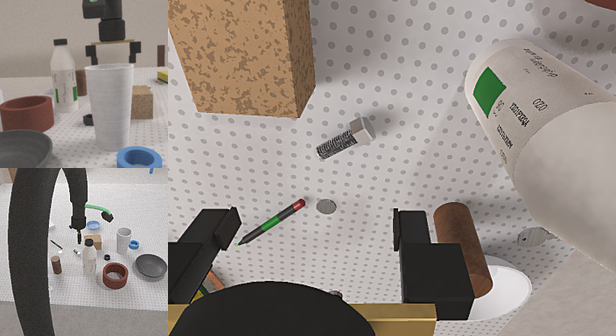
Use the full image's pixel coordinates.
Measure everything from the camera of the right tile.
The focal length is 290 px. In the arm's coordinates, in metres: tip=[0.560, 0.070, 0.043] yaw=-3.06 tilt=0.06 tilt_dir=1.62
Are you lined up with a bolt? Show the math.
Bolt: pixel (348, 138)
Spot straight below the gripper: (341, 120)
Error right in the image ~ 0.006 m
Error up in the image ~ -0.008 m
Image right, in the arm's axes = (cos(yaw), sin(yaw)) = (cos(-3.06), sin(-3.06)) = (-0.997, -0.082)
Image up, in the arm's axes = (-sin(yaw), cos(yaw)) = (0.082, -0.997)
Move = error right * image right + error up * image up = 0.006 * (-0.997, -0.082) + (-0.008) * (0.082, -0.997) = (-0.007, 0.007) m
New position = tip + move = (0.560, 0.070) + (-0.007, 0.007) = (0.553, 0.077) m
Length of the move = sqrt((-0.007)**2 + 0.007**2) = 0.010 m
Lined up (within 0.02 m)? 0.010 < 0.02, so yes
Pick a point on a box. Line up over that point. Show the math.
Box: pixel (245, 54)
Spot straight below the gripper: (341, 120)
Error right in the image ~ -0.036 m
Error up in the image ~ 0.060 m
Image right, in the arm's axes = (cos(yaw), sin(yaw)) = (cos(-3.06), sin(-3.06)) = (-0.997, -0.082)
Image up, in the arm's axes = (-sin(yaw), cos(yaw)) = (0.082, -0.997)
Move = error right * image right + error up * image up = -0.036 * (-0.997, -0.082) + 0.060 * (0.082, -0.997) = (0.041, -0.057) m
New position = tip + move = (0.560, 0.070) + (0.041, -0.057) = (0.601, 0.013) m
Length of the move = sqrt(0.041**2 + (-0.057)**2) = 0.070 m
Lined up before the move (within 0.02 m)? 0.070 >= 0.02, so no
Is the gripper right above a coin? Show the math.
Coin: pixel (326, 206)
Spot straight below the gripper: (341, 120)
Error right in the image ~ -0.020 m
Error up in the image ~ -0.088 m
Image right, in the arm's axes = (cos(yaw), sin(yaw)) = (cos(-3.06), sin(-3.06)) = (-0.997, -0.082)
Image up, in the arm's axes = (-sin(yaw), cos(yaw)) = (0.082, -0.997)
Move = error right * image right + error up * image up = -0.020 * (-0.997, -0.082) + (-0.088) * (0.082, -0.997) = (0.013, 0.089) m
New position = tip + move = (0.560, 0.070) + (0.013, 0.089) = (0.573, 0.159) m
Length of the move = sqrt(0.013**2 + 0.089**2) = 0.090 m
Lined up (within 0.02 m)? 0.090 >= 0.02, so no
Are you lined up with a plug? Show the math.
Plug: pixel (215, 280)
Spot straight below the gripper: (341, 120)
Error right in the image ~ -0.155 m
Error up in the image ~ -0.201 m
Image right, in the arm's axes = (cos(yaw), sin(yaw)) = (cos(-3.06), sin(-3.06)) = (-0.997, -0.082)
Image up, in the arm's axes = (-sin(yaw), cos(yaw)) = (0.082, -0.997)
Move = error right * image right + error up * image up = -0.155 * (-0.997, -0.082) + (-0.201) * (0.082, -0.997) = (0.138, 0.213) m
New position = tip + move = (0.560, 0.070) + (0.138, 0.213) = (0.698, 0.283) m
Length of the move = sqrt(0.138**2 + 0.213**2) = 0.254 m
Lined up (within 0.02 m)? 0.254 >= 0.02, so no
